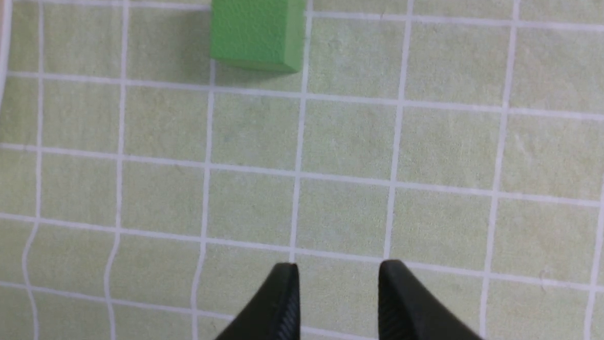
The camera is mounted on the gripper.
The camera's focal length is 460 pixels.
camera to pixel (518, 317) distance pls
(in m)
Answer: 0.222 metres.
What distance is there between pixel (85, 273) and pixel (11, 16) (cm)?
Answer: 14.0 centimetres.
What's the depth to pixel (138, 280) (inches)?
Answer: 10.2 inches.
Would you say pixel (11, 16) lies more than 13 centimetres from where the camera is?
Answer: Yes.
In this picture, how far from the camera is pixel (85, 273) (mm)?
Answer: 266 millimetres.
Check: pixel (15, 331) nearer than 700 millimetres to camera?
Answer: Yes.
